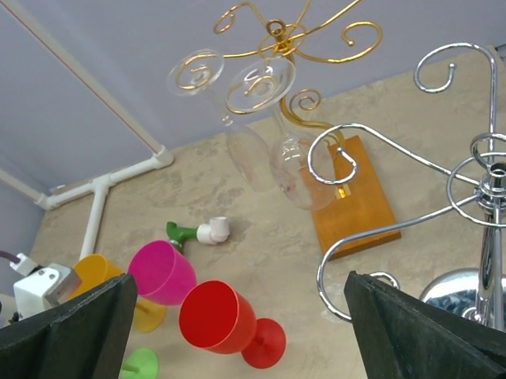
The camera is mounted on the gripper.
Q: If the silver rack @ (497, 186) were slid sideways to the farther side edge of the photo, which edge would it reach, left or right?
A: Left
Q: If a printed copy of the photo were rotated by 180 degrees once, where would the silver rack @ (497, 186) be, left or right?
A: Left
